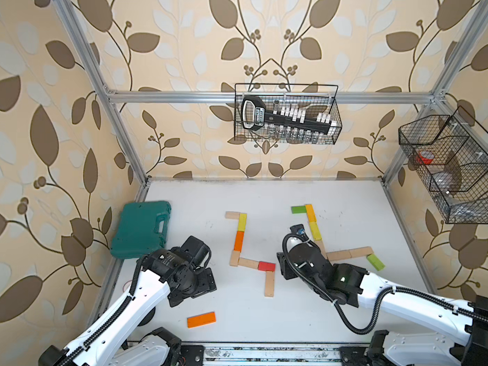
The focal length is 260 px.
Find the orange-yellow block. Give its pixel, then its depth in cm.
(310, 209), 110.1 cm
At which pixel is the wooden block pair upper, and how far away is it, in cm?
(245, 262), 94.5 cm
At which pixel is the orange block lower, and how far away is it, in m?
(209, 318), 0.830 m
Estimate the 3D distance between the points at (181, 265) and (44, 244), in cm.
43.7
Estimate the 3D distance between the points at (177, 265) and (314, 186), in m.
0.85
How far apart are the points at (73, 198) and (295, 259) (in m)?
0.70
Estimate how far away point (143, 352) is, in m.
0.57
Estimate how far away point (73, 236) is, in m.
0.79
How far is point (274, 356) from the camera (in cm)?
76.3
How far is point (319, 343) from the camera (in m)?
0.78
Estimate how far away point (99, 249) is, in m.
0.92
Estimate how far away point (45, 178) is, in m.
0.68
